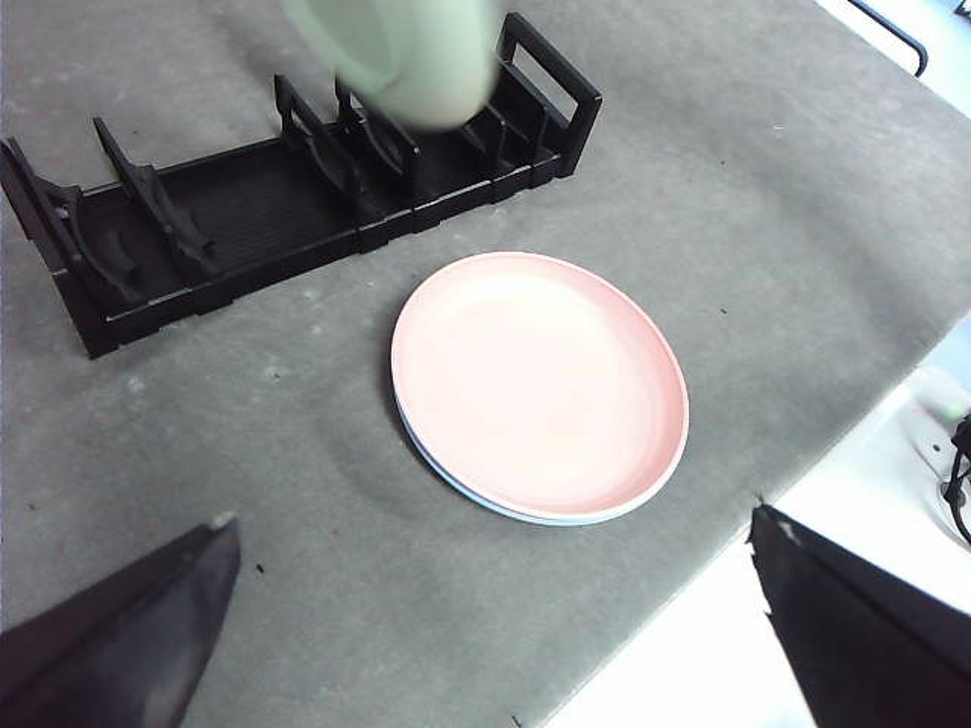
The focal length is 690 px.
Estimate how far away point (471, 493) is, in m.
0.409
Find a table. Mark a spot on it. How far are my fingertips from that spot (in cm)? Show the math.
Where the fingertips would meet: at (502, 529), depth ≈ 12.3 cm
Table: at (304, 470), depth ≈ 41.1 cm
Forward = object depth − fingertip depth = 41.1 − 12.3 = 28.8 cm
Right of the fingertips ≈ -11.6 cm
Down from the fingertips ≈ 3.4 cm
Distance = √(forward² + right² + down²) = √(28.8² + (-11.6)² + 3.4²) = 31.2 cm
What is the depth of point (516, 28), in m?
0.580
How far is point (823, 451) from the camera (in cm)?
50.7
